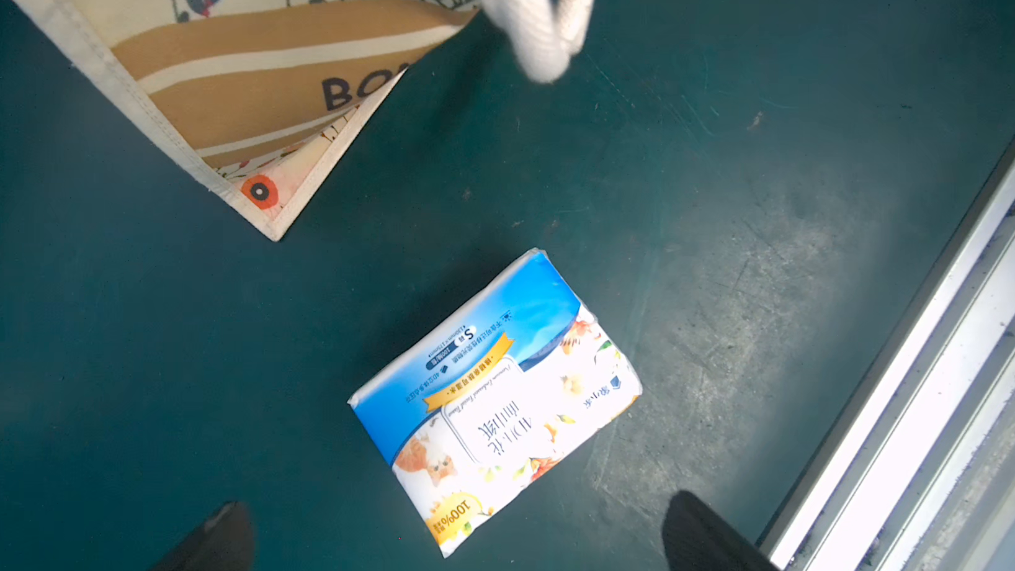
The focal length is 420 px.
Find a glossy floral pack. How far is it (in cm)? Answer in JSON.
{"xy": [508, 386], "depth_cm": 20.8}
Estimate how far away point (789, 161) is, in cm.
26.3
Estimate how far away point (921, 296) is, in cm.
24.8
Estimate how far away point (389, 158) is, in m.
0.298
